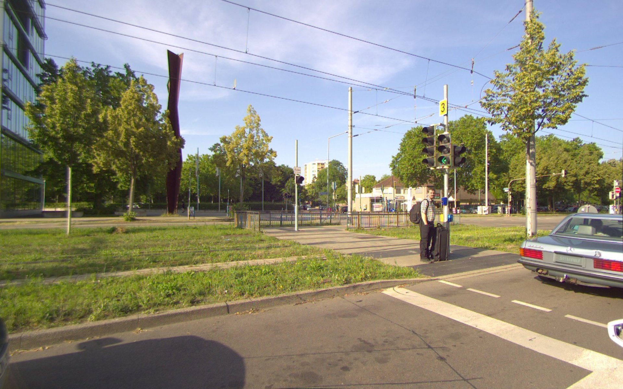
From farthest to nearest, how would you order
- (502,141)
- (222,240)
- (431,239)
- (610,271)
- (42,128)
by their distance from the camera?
(502,141) > (42,128) > (222,240) > (431,239) > (610,271)

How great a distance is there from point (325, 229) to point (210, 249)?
812 centimetres

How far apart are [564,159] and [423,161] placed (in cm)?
6347

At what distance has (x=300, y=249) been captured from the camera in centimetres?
846

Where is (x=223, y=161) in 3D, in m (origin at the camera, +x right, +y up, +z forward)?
(-9.19, 3.41, 32.39)

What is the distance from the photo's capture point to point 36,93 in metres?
11.9

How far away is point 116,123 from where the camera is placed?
24006 millimetres

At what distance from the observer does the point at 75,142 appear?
1263 centimetres

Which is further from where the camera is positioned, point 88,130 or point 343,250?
point 88,130

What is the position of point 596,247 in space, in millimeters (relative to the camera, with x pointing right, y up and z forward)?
(4022, -687, 4548)

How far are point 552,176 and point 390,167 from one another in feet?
83.6

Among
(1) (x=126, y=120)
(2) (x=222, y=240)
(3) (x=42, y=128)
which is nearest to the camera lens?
(2) (x=222, y=240)

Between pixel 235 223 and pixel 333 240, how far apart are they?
8.69 m

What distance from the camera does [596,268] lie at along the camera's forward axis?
178 inches

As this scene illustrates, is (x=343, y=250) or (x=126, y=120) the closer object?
(x=343, y=250)

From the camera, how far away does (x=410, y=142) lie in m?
52.8

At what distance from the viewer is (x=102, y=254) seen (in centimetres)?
775

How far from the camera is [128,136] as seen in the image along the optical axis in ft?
77.7

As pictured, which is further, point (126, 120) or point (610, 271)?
point (126, 120)

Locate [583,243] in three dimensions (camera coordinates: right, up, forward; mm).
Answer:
(4019, -674, 4768)

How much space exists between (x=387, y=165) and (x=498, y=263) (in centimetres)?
5418

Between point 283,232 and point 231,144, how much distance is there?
17390mm

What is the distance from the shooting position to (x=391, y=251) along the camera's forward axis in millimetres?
8686
